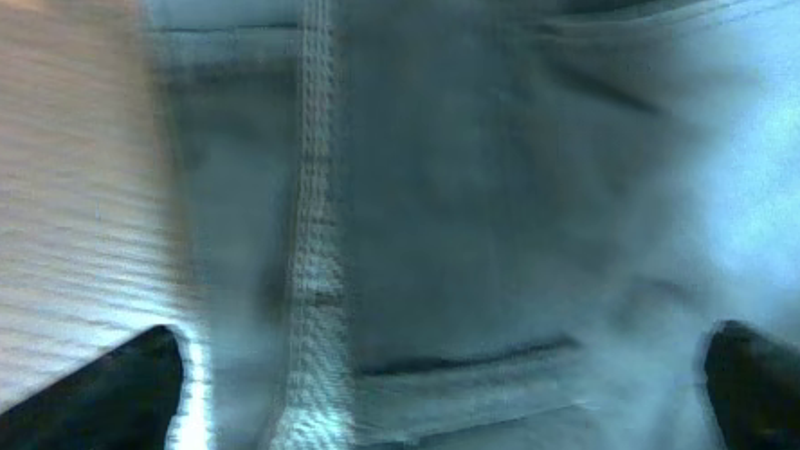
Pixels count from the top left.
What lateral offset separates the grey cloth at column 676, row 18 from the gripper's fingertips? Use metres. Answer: 0.070 m to the right
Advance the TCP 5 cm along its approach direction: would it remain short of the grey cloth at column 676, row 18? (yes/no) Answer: yes
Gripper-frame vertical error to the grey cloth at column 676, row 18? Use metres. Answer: 0.030 m up
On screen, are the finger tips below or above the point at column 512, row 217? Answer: below
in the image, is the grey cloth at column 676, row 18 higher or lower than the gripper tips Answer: higher
